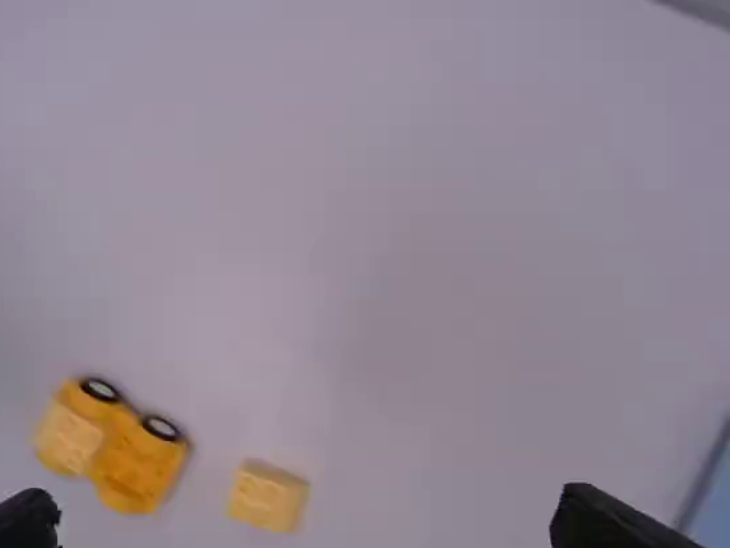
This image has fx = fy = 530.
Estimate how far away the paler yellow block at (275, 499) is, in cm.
35.1
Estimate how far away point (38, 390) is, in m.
0.368
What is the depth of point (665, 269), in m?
0.331
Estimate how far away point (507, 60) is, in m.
0.337
